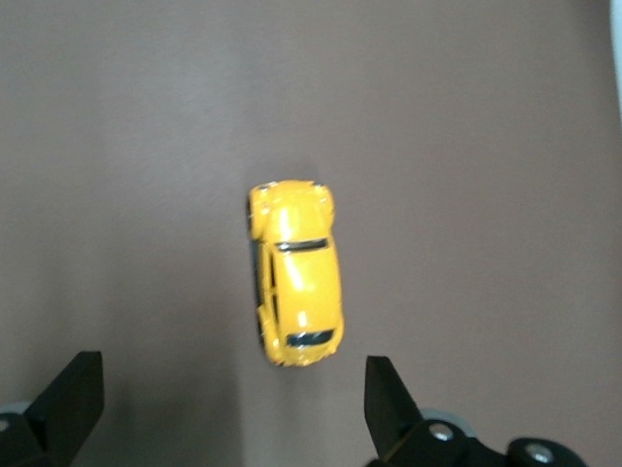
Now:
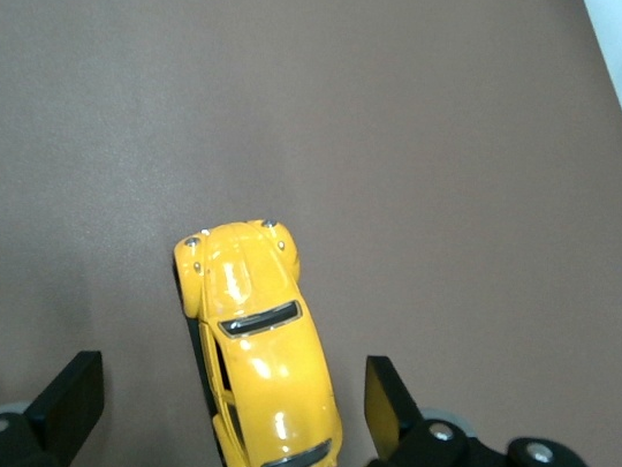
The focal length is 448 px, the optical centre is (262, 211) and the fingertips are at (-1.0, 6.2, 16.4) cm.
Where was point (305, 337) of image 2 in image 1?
[329, 263]
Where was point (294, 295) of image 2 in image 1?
[326, 235]
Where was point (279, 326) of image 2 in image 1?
[312, 251]
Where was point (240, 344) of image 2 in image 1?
[286, 257]
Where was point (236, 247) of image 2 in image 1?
[292, 197]
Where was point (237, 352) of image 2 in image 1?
[283, 262]
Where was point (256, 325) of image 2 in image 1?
[298, 248]
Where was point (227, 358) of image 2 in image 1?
[276, 265]
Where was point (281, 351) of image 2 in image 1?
[311, 268]
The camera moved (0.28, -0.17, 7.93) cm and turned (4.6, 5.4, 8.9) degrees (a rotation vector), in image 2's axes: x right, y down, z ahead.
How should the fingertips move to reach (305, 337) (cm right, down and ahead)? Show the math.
Match in image 1: (329, 263)
Lens distortion: small
Corrected for the turn = (329, 263) rotated by (-4.6, -5.4, -8.9) degrees = (297, 291)
Shift in y = 291 − 337 = -46 px
Pixels from centre = 291 − 211 = 80 px
Depth = (focal length × move down − pixels from centre × move ahead) / shift = (448 × (-0.17) − 80 × 7.93) / (-46) = (-76.16 − 634.4) / (-46) = -710.56 / (-46) = 15.4 cm
Right of the camera = (x − centre x) × depth / focal length = (305 − 262) × 15.4 / 448 = 1.5 cm
Down from the camera = (y − centre y) × depth / focal length = (337 − 211) × 15.4 / 448 = 4.3 cm
From the fingertips = (right, down, depth) − fingertips = (1.5, 4.3, 15.4) − (-1.0, 6.2, 16.4) = (2.5, -1.9, -1.0) cm
Between the fingers? no
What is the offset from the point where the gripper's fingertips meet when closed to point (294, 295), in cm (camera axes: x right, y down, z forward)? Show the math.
Match in image 1: (326, 235)
Lens distortion: small
Corrected for the turn = (326, 235) rotated by (-4.6, -5.4, -8.9) degrees = (290, 264)
Shift in y = 264 − 295 = -31 px
Pixels from centre = 264 − 211 = 53 px
Depth = (focal length × move down − pixels from centre × move ahead) / shift = (448 × (-0.17) − 53 × 7.93) / (-31) = (-76.16 − 420.29) / (-31) = -496.45 / (-31) = 16.0 cm
Right of the camera = (x − centre x) × depth / focal length = (294 − 262) × 16.0 / 448 = 1.1 cm
Down from the camera = (y − centre y) × depth / focal length = (295 − 211) × 16.0 / 448 = 3.0 cm
From the fingertips = (right, down, depth) − fingertips = (1.1, 3.0, 16.0) − (-1.0, 6.2, 16.4) = (2.1, -3.2, -0.4) cm
Between the fingers? no
